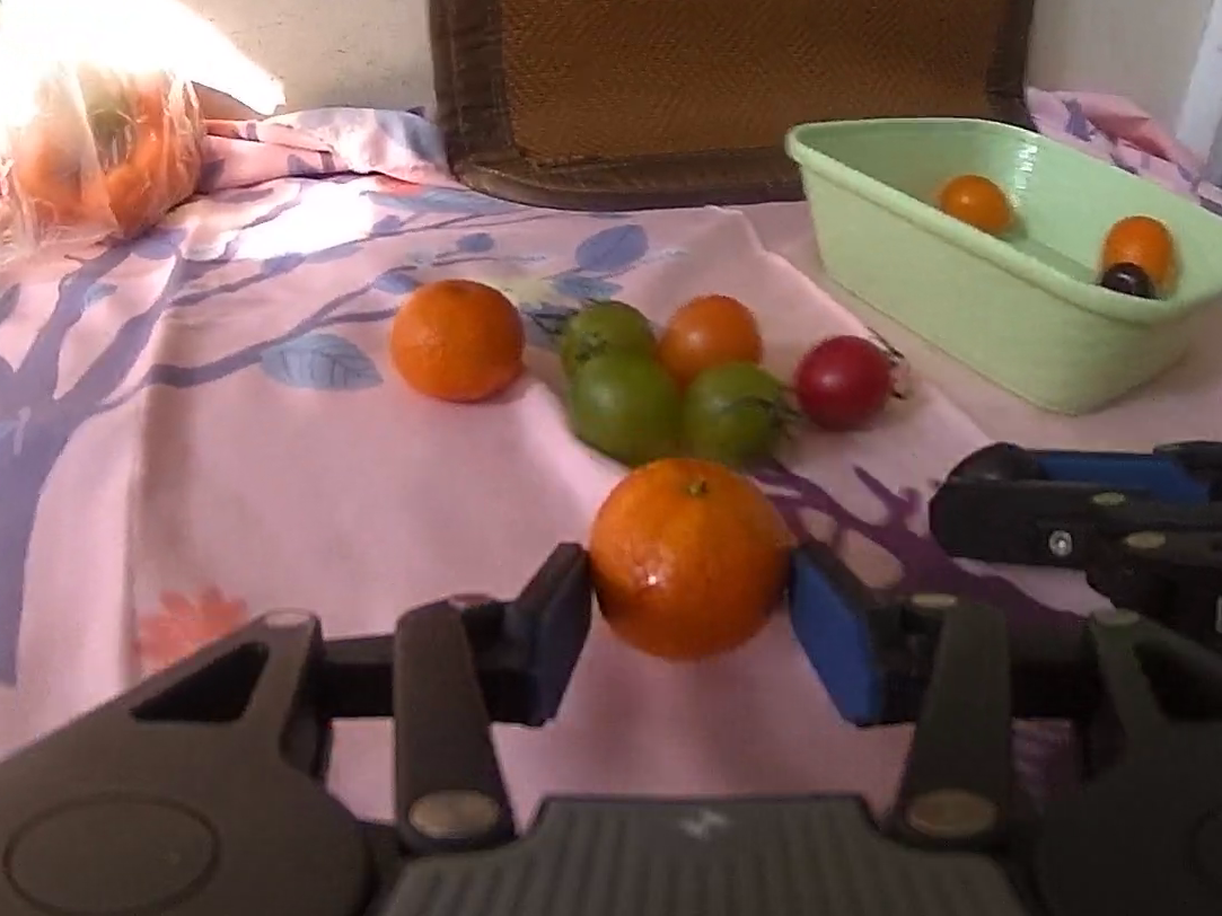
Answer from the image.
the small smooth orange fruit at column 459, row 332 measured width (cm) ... 3.7
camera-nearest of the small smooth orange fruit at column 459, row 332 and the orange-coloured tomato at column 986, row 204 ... small smooth orange fruit
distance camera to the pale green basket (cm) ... 24.9
